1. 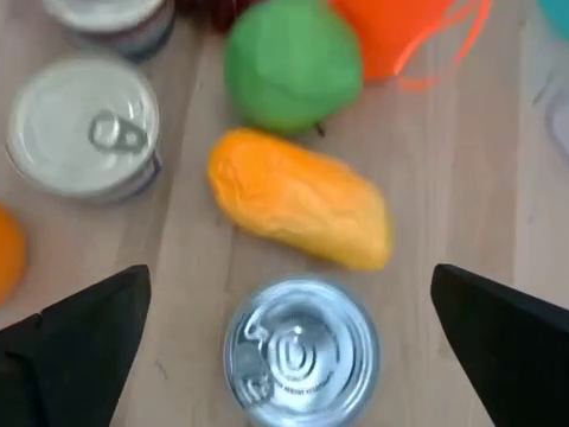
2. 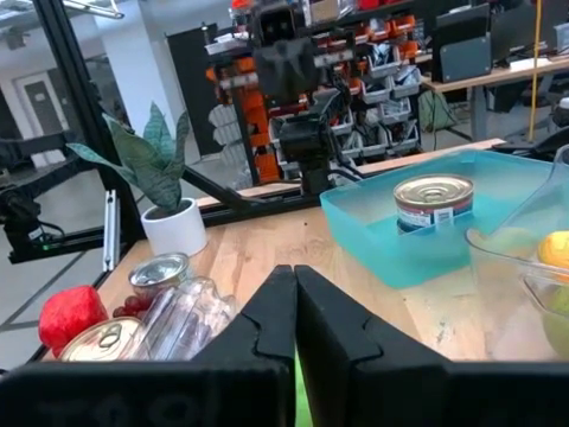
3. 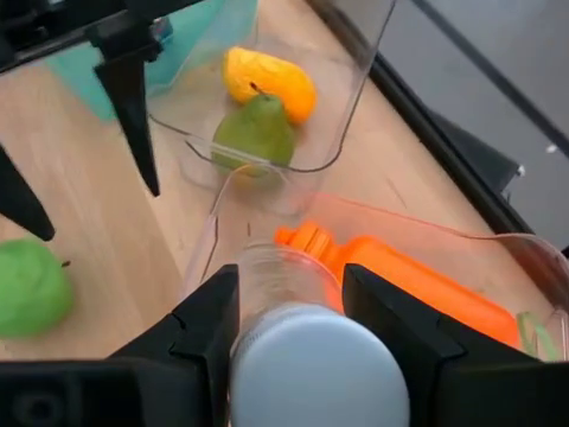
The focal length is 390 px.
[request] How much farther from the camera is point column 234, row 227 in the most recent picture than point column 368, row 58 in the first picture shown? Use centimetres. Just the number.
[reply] 11.1
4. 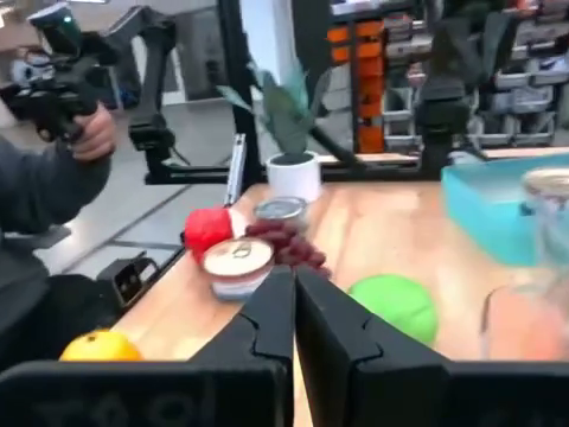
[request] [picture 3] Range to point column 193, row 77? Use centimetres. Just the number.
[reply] 40.8
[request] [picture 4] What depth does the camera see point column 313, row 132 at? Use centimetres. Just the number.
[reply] 73.3
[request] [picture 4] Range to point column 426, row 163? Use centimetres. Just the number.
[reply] 71.7
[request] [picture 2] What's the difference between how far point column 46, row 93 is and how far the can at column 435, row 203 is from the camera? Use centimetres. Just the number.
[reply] 371.1
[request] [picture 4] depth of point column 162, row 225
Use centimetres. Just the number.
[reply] 279.4
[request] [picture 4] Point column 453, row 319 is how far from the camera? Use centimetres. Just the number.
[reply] 38.4
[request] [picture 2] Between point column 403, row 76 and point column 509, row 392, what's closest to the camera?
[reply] point column 509, row 392
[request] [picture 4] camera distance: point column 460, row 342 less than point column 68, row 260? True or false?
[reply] true
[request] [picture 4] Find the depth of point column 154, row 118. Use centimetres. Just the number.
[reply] 82.2
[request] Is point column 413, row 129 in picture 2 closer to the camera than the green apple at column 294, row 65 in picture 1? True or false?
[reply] false
